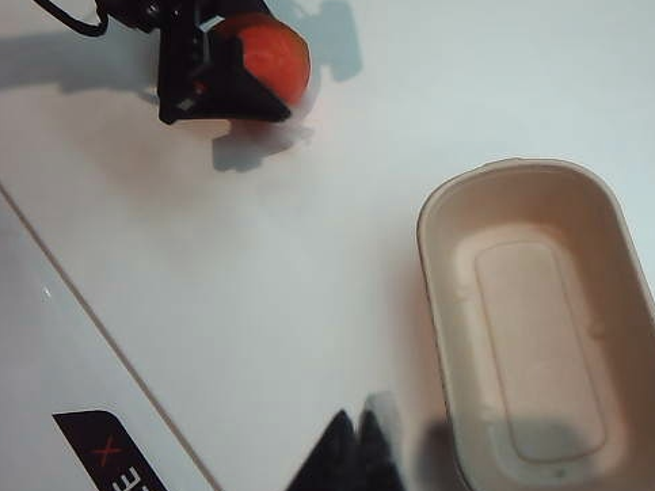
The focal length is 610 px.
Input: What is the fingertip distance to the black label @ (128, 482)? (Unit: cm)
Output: Around 31.4 cm to the black label @ (128, 482).
